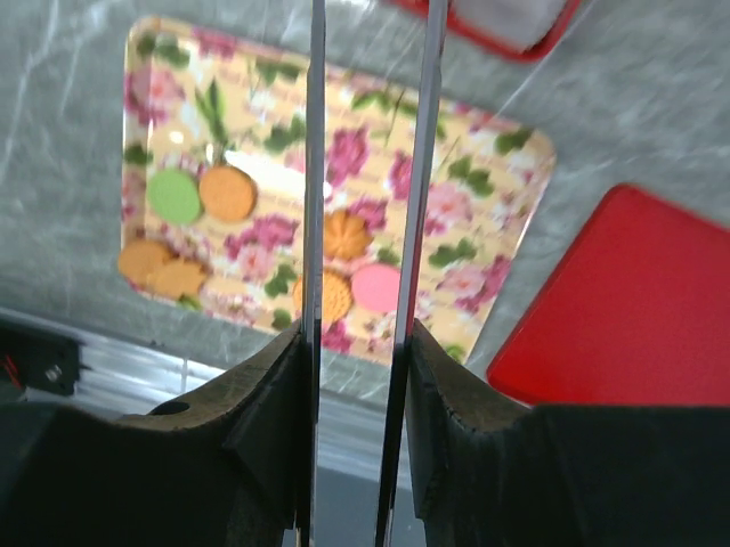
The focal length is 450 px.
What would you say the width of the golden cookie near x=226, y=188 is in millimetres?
43
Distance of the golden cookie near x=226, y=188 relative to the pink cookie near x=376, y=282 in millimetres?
134
